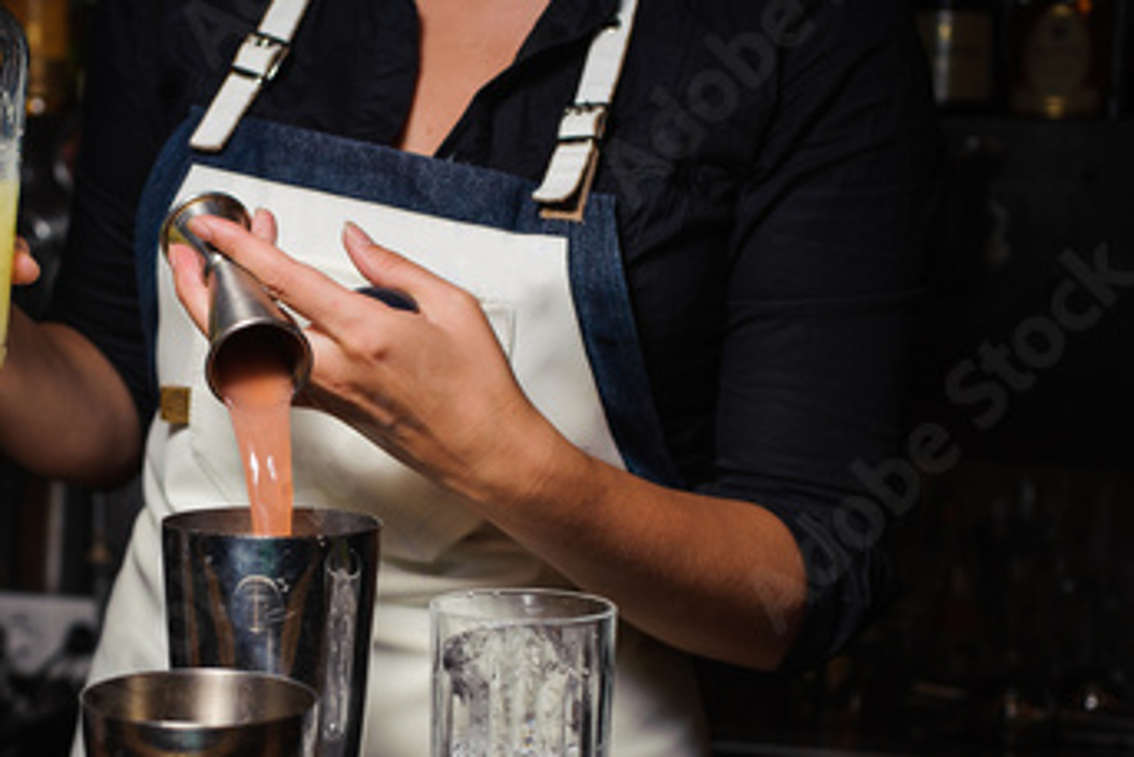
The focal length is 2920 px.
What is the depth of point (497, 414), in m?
1.29
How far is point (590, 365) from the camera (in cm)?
150.3
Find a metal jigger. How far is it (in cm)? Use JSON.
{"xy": [236, 302], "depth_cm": 115.5}
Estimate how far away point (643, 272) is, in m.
1.50
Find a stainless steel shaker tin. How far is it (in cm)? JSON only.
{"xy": [289, 639], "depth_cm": 118.8}
